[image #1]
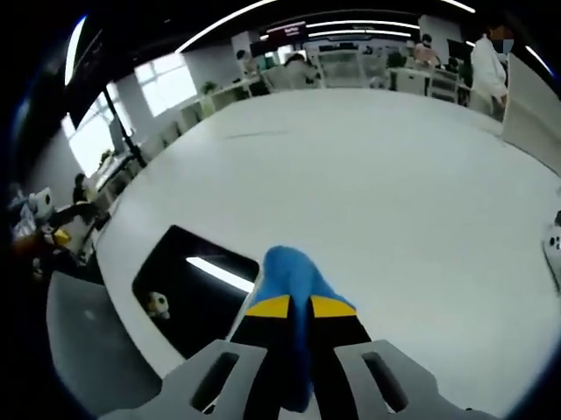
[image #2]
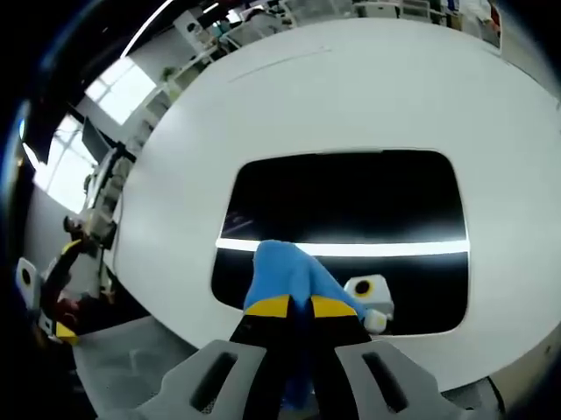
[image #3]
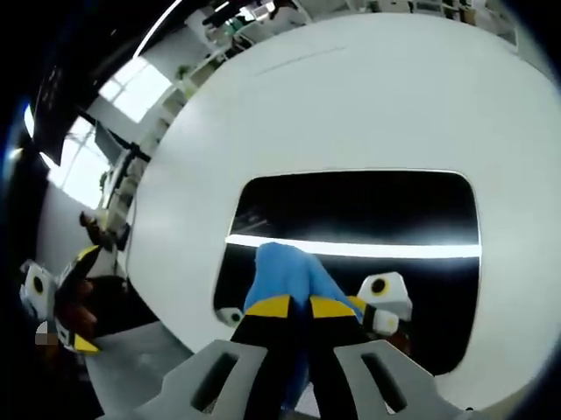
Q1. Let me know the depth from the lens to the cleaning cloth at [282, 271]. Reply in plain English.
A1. Roughly 12.2 cm.

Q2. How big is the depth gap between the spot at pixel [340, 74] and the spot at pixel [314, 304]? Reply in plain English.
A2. Around 13.2 cm deeper.

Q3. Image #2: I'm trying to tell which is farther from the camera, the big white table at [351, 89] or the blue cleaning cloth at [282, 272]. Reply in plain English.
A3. The big white table is further.

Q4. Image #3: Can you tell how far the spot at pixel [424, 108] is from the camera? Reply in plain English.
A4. Around 14.5 cm.

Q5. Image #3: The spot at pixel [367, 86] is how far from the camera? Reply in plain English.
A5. Close to 19.4 cm.

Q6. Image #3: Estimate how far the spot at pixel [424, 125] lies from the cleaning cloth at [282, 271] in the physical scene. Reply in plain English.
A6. I'd say 19.8 cm.

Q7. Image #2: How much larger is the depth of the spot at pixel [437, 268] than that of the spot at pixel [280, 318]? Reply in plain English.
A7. Depth difference is 2.1 cm.

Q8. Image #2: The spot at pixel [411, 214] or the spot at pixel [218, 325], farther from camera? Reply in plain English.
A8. The farther one is the spot at pixel [218, 325].

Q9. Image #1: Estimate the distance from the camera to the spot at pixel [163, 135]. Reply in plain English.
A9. Somewhere near 377.2 cm.

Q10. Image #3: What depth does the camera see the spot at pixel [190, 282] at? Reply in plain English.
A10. I'd estimate 20.2 cm.

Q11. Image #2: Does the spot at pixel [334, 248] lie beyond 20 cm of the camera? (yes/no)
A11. no

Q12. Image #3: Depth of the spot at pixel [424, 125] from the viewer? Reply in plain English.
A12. 13.9 cm or so.

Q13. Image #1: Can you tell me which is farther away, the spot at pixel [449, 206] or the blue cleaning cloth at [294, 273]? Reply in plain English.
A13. The spot at pixel [449, 206] is the more distant one.

